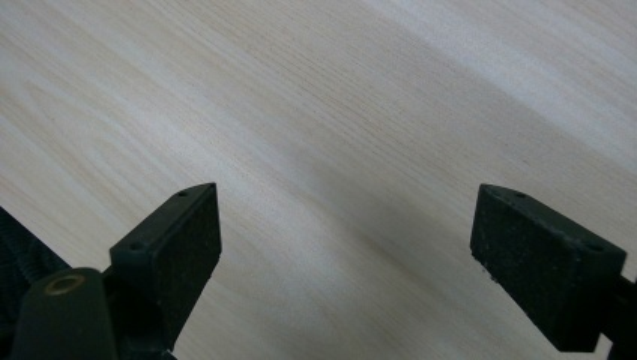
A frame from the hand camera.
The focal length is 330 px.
Camera distance of the tabletop seen at [338, 113]? ~144mm
Tell me which of the spot at pixel [344, 329] and the spot at pixel [160, 329] is more distant from the lens. the spot at pixel [344, 329]
Which of the spot at pixel [550, 186] and the spot at pixel [215, 128] is at the greater distance from the camera? the spot at pixel [215, 128]
When you look at this photo, can you tell me which of the two, the spot at pixel [467, 24] or the spot at pixel [550, 279], is positioned farther away from the camera that took it? the spot at pixel [467, 24]
What's the z-distance of the spot at pixel [92, 188] from the camera? ~171mm
Let me check the distance from the tabletop seen at [338, 113] to the spot at pixel [160, 329]. ~107mm
distance from the spot at pixel [344, 329] to the spot at pixel [550, 279]? ~99mm
